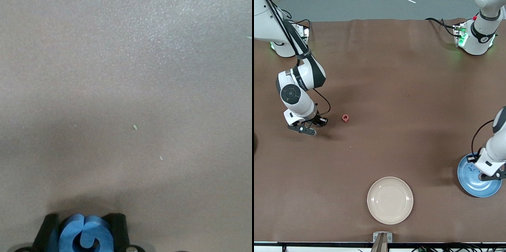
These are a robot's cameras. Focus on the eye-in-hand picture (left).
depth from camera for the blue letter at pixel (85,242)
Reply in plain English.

The blue letter at pixel (85,242) sits 14.8 centimetres from the camera.

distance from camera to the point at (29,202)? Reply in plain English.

From where the picture was taken, the point at (29,202) is about 14.8 centimetres away.

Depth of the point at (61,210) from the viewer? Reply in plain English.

Relative to the camera, the point at (61,210) sits at a depth of 15.1 centimetres.

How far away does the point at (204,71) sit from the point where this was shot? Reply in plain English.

The depth of the point at (204,71) is 14.7 centimetres.

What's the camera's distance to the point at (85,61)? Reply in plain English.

Along the camera's viewing axis, the point at (85,61) is 13.9 centimetres out.

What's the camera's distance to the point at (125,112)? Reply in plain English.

The point at (125,112) sits 14.6 centimetres from the camera.

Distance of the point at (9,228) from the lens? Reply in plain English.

Relative to the camera, the point at (9,228) sits at a depth of 14.9 centimetres.

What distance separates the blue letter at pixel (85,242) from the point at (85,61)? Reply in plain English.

A straight line from the blue letter at pixel (85,242) to the point at (85,61) would be 9.7 centimetres long.

